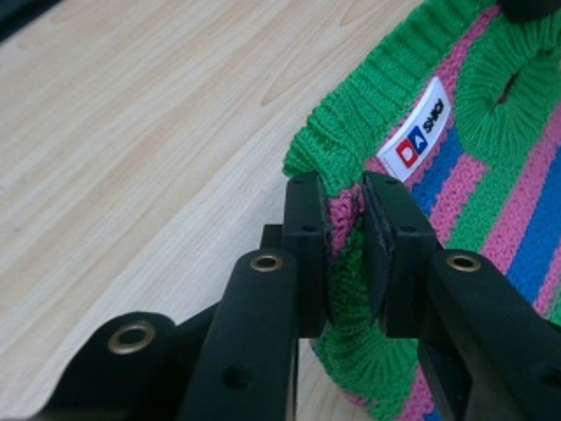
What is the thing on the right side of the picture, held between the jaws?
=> A striped knitted item
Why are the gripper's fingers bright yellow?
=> They're black, not yellow.
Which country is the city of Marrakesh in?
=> Morocco
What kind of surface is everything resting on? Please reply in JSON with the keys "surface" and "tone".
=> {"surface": "wood-grain tabletop or floor", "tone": "light"}
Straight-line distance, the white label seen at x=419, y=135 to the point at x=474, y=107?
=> 1.8 inches
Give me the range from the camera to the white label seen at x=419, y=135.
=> 4.6 inches
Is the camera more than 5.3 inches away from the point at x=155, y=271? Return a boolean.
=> True
